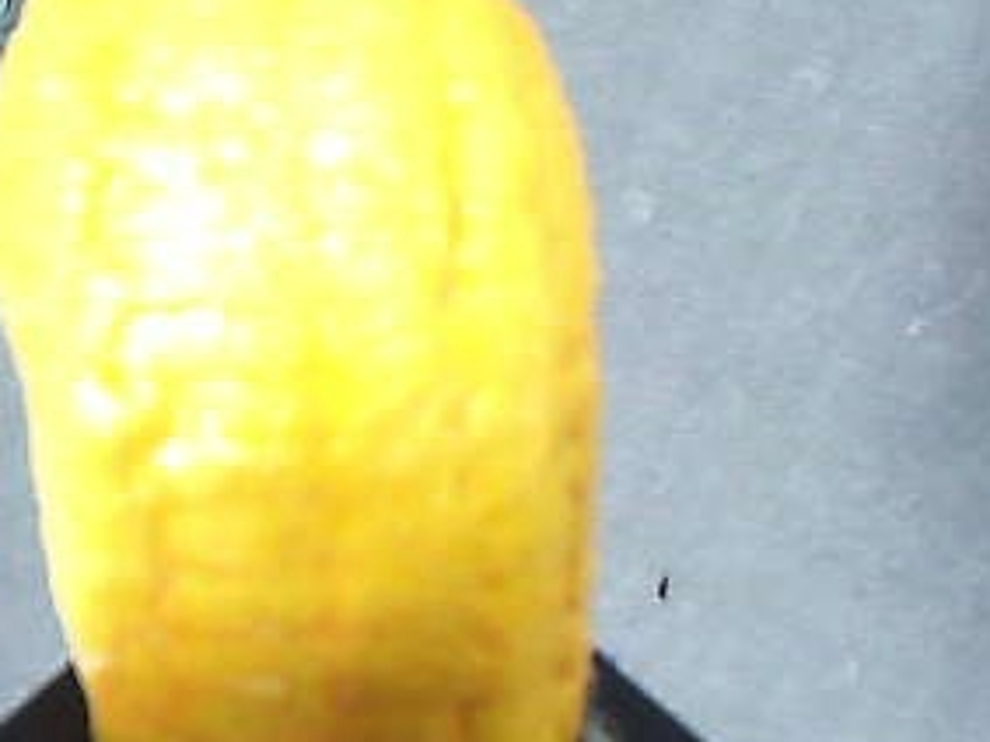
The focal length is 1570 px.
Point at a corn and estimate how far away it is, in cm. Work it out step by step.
Position in the image: (302, 596)
Edge pixels: (47, 548), (593, 530)
Apparent size = sqrt((593 - 47)^2 + (548 - 530)^2) = 546 px
Real size ≈ 3.6 cm
Depth = focal length * real size / apparent size = 1570 * 3.6 / 546 = 10.4 cm
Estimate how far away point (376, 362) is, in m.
0.095
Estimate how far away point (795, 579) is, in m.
0.387
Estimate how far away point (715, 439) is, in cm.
39.4
